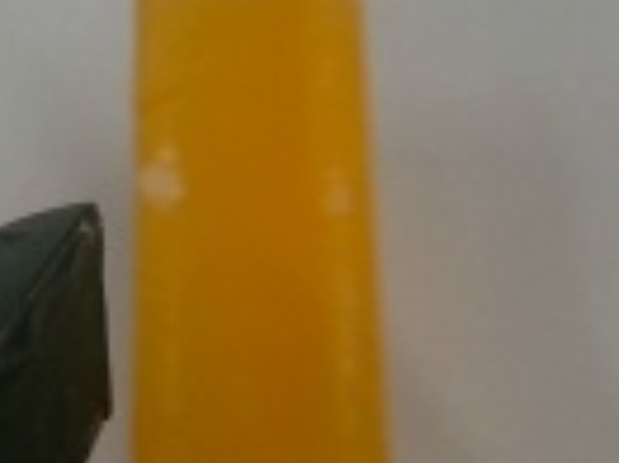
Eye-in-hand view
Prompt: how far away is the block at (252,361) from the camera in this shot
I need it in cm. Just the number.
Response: 11.3

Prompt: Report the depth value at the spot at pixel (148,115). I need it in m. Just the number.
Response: 0.120

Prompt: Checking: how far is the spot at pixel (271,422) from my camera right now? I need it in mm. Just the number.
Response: 111

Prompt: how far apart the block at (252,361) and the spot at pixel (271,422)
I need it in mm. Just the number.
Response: 7

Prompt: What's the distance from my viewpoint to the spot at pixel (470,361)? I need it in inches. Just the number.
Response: 7.1

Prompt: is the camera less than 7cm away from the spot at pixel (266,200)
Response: no

